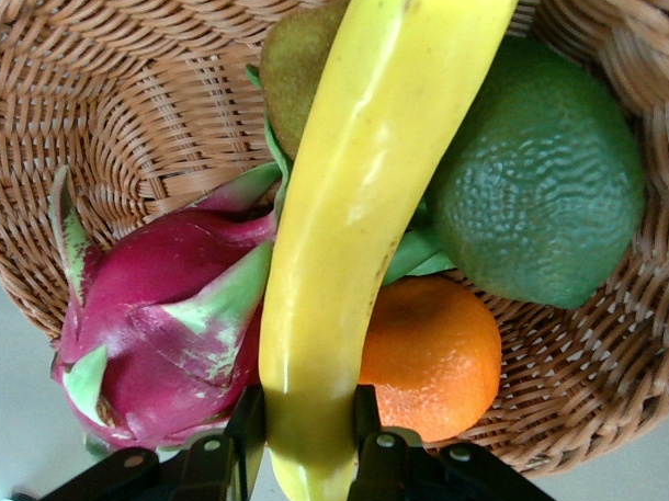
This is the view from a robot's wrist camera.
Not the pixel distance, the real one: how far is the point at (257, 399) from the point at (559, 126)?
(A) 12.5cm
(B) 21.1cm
A

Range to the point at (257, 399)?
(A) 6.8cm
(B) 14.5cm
B

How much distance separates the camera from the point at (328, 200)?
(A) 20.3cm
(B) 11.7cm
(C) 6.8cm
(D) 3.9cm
B

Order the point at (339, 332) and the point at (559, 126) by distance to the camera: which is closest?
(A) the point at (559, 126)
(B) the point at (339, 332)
A

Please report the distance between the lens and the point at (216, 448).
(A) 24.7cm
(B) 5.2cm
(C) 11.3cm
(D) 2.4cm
C

